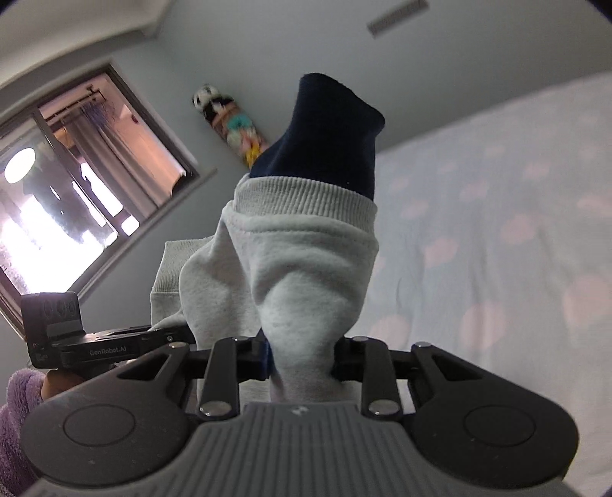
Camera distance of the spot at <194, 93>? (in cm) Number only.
213.6
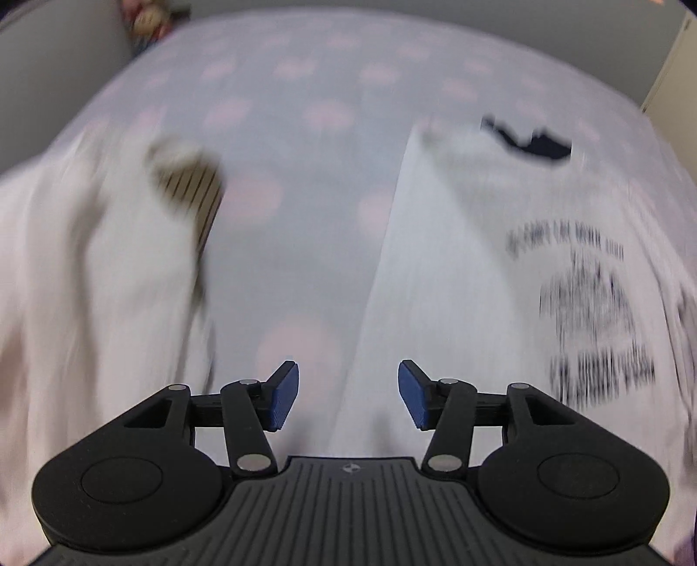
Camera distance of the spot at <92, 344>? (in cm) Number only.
17.0
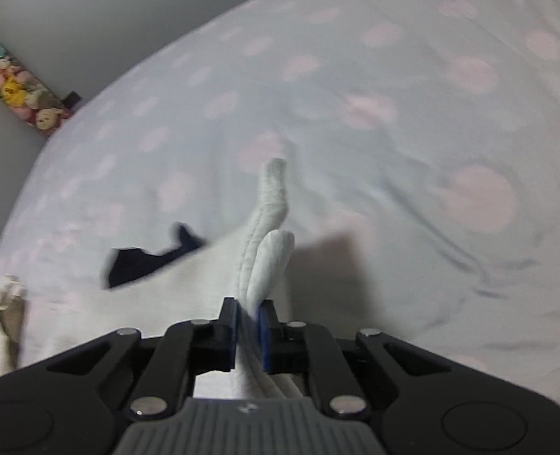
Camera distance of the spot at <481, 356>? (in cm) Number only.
21.0
